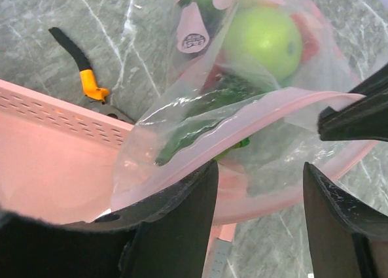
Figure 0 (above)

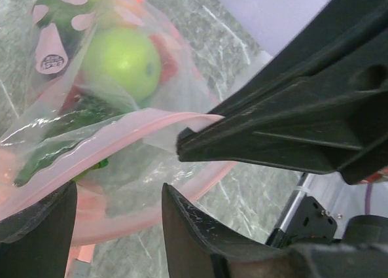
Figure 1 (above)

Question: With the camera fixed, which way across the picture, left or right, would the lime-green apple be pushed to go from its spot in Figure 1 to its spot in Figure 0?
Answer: right

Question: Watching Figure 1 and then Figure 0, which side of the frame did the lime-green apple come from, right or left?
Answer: left

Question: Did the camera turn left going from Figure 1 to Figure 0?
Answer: yes

